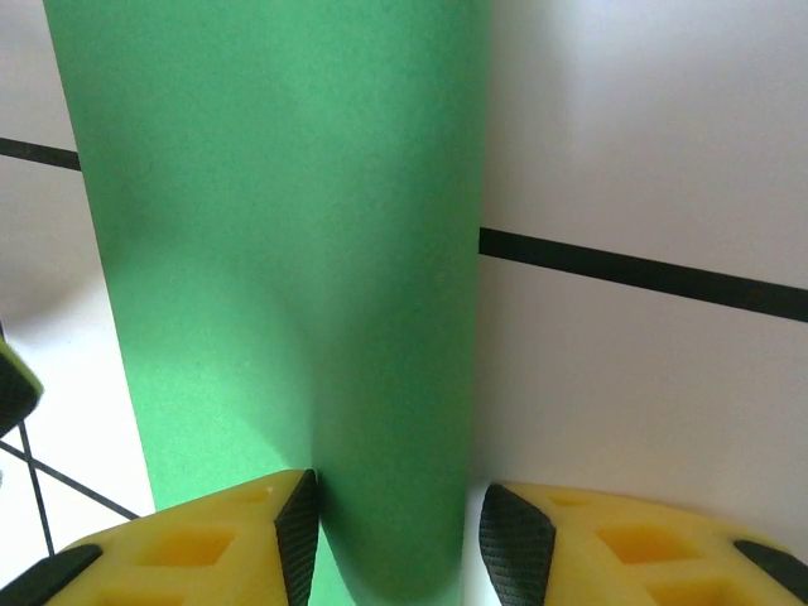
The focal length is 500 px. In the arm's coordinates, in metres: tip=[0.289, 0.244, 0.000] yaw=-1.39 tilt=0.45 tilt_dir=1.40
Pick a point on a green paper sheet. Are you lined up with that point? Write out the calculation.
Green paper sheet: at (282, 150)
Spot straight below the gripper: (414, 492)
Offset right in the picture ≈ -0.016 m
Offset up in the picture ≈ 0.062 m
Picture right, in the arm's axes = (cos(yaw), sin(yaw)) = (cos(-1.39), sin(-1.39)) = (0.180, -0.984)
Picture up, in the arm's axes = (-sin(yaw), cos(yaw)) = (0.984, 0.180)
Move = offset right × picture right + offset up × picture up = -0.016 × (0.180, -0.984) + 0.062 × (0.984, 0.180) = (0.058, 0.027) m
New position = tip + move = (0.289, 0.244) + (0.058, 0.027) = (0.347, 0.271) m
Distance to move = √(0.058² + 0.027²) = 0.064 m
Lined up (within 0.02 m)? 0.064 ≥ 0.02, so no
